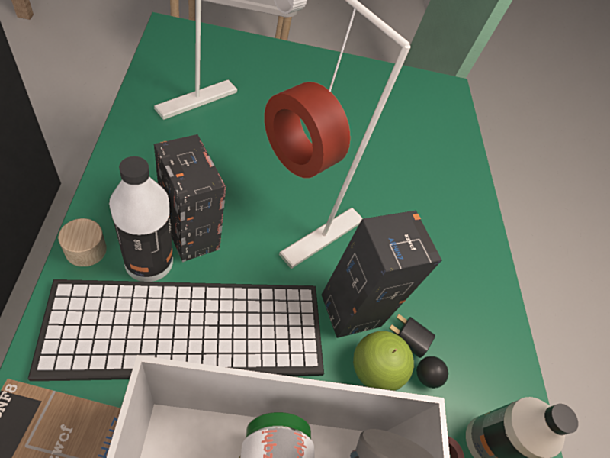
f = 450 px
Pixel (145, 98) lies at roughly 829 mm from the camera.
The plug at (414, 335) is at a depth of 645 mm.
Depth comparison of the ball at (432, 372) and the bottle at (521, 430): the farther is the ball.
